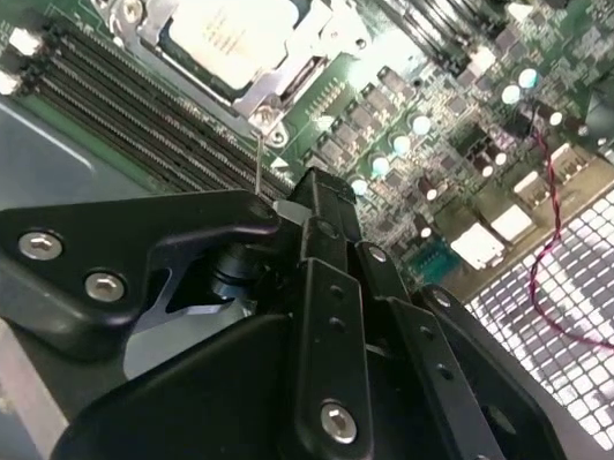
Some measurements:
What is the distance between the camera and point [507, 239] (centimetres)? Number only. 22.1
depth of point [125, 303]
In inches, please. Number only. 2.8
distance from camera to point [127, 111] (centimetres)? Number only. 20.7
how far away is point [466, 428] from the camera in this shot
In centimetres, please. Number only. 7.5
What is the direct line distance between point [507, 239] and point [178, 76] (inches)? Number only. 6.7
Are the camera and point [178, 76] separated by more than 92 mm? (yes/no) yes
